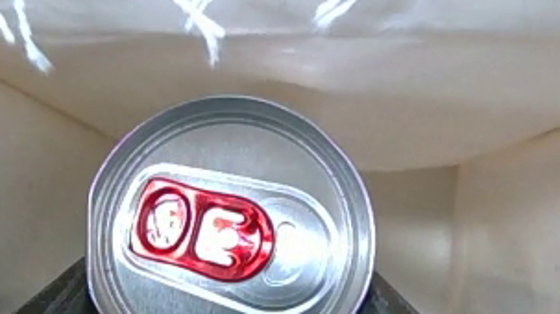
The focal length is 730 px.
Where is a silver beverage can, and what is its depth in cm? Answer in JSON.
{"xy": [231, 217], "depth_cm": 12.3}
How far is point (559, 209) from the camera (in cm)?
18.8
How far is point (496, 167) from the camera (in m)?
0.239
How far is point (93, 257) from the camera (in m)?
0.121
